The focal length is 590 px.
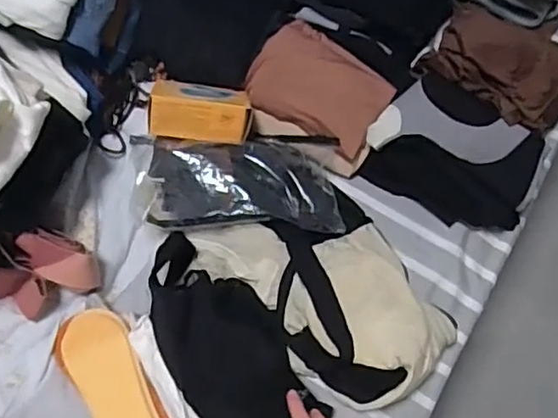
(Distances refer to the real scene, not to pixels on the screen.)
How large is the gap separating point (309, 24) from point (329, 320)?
0.377 meters

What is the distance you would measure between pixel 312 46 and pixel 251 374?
399 mm

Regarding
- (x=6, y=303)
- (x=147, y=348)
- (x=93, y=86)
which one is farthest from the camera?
(x=93, y=86)

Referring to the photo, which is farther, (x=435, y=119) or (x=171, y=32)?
(x=171, y=32)

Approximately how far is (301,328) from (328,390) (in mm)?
77

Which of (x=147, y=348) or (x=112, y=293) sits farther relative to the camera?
(x=112, y=293)

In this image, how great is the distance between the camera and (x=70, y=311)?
0.672 meters

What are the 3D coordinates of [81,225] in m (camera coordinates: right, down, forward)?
(-0.233, 0.020, 0.705)

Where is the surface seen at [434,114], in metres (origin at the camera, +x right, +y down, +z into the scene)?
(0.185, -0.112, 0.707)

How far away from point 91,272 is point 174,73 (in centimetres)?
29.1

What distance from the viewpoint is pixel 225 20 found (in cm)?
78.8

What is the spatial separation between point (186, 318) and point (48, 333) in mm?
204

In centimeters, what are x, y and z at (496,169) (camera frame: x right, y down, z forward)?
(26.0, -4.7, 70.7)

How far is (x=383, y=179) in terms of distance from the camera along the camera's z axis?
756 millimetres

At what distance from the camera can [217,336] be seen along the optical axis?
0.598m

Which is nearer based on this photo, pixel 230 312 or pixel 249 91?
pixel 230 312

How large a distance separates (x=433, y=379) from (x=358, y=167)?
0.890ft

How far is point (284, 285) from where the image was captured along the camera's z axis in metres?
0.686

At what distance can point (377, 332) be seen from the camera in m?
0.660

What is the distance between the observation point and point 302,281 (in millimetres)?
686

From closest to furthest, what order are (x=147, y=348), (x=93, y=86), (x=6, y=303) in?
(x=147, y=348) → (x=6, y=303) → (x=93, y=86)

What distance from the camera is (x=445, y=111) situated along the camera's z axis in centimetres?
71.6

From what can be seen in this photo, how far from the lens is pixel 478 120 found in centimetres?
71.8
